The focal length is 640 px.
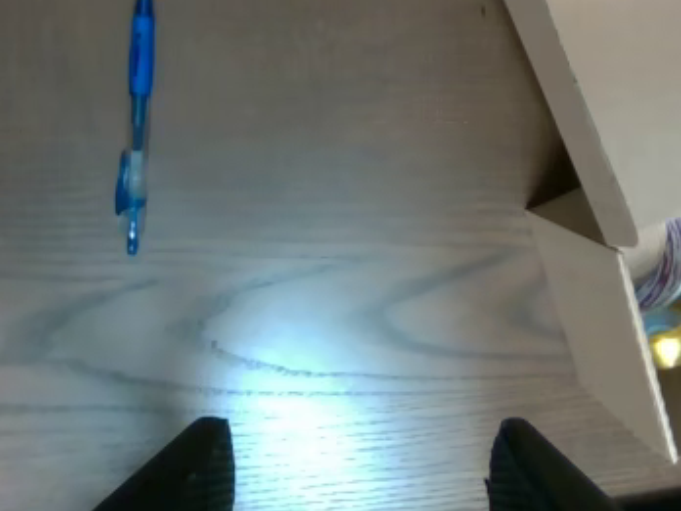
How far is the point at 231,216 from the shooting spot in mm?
368

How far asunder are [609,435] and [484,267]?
166 mm

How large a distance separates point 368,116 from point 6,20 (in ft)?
0.642

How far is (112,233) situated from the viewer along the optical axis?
0.359 meters

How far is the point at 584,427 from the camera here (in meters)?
0.449

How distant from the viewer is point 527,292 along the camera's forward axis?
16.26 inches

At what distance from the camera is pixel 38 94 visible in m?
0.333

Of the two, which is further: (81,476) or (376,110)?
(81,476)

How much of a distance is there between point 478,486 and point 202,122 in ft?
1.004

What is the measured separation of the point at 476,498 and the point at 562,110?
0.919ft

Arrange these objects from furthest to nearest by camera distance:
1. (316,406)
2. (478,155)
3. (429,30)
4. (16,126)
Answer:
(316,406) → (478,155) → (429,30) → (16,126)

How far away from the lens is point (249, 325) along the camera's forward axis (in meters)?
0.387

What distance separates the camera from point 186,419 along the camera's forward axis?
39.7 cm

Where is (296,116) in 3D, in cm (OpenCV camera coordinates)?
(-2.5, -7.9, 35.8)

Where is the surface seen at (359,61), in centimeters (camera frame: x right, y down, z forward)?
(1.1, -11.0, 35.6)

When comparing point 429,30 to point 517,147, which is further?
point 517,147

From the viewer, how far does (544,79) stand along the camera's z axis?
0.314 metres

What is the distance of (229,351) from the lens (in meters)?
0.390

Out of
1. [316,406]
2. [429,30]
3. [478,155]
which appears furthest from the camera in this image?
[316,406]

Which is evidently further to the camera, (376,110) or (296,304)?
(296,304)

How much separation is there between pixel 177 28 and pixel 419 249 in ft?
0.618

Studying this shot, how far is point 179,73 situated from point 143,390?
0.614 feet

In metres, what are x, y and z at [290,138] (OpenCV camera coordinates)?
(-0.028, -0.067, 0.361)
